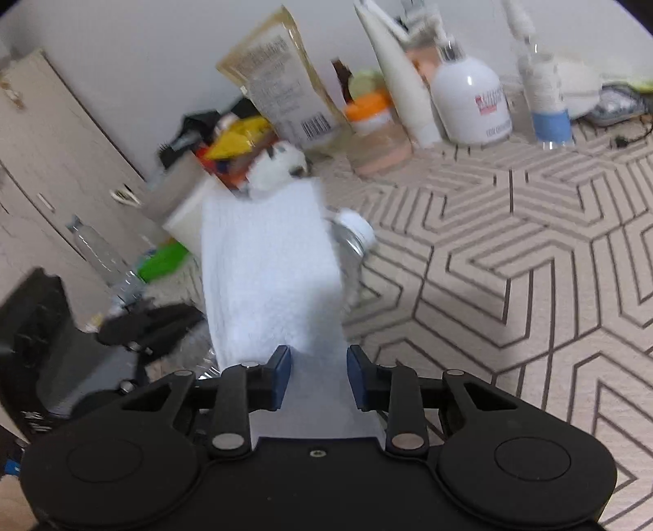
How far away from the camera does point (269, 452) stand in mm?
55

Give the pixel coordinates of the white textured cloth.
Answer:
(269, 282)

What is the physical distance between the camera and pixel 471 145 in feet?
0.83

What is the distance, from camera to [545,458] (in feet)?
0.14

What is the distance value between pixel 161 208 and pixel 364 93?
31.4cm

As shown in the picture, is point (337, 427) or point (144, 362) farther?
point (144, 362)

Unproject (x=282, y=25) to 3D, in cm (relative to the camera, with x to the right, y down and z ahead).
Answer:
(-4.6, -33.7, 28.4)

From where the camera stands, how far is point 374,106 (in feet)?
1.08

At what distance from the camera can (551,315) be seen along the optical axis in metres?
0.12

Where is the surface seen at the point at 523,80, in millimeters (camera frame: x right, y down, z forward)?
(171, -171, 166)

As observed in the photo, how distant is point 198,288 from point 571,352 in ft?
1.32

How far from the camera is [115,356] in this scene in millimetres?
177

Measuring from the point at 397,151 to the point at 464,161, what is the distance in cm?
7.7

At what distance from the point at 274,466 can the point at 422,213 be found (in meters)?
0.23

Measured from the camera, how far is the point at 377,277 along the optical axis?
219 mm

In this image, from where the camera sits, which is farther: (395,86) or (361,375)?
(395,86)

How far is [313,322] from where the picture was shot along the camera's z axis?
15.1 centimetres
